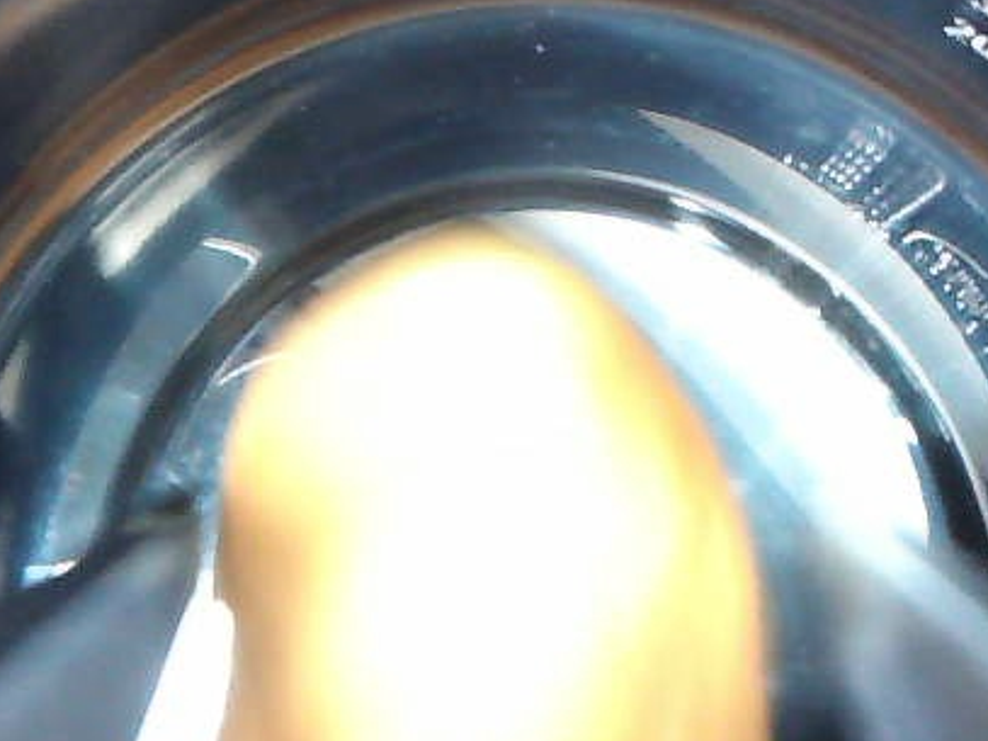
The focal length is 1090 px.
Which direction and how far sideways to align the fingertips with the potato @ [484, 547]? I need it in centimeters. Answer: 0.3 centimetres to the left
